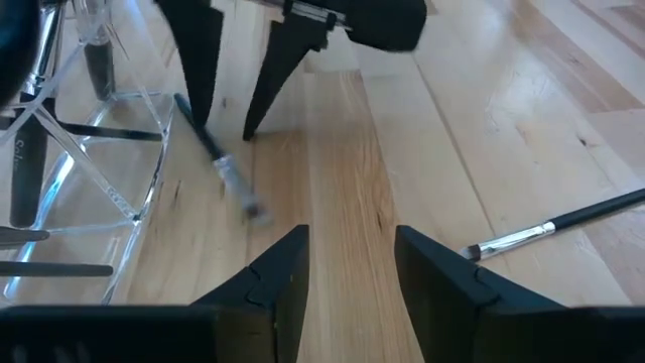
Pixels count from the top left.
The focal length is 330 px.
remaining stroke from fingertips to the slim dark-handled makeup brush @ <485, 250> (millimetres) = 36
the slim dark-handled makeup brush @ <485, 250> left or right of hand = right
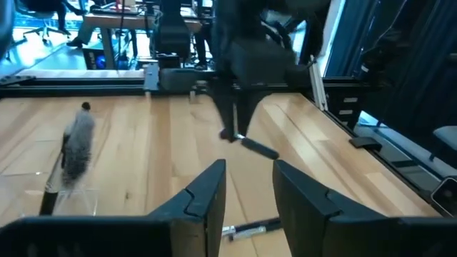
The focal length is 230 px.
remaining stroke from fingertips to the brush @ <70, 167> (millimetres) = 70
the brush @ <70, 167> left or right of hand = left
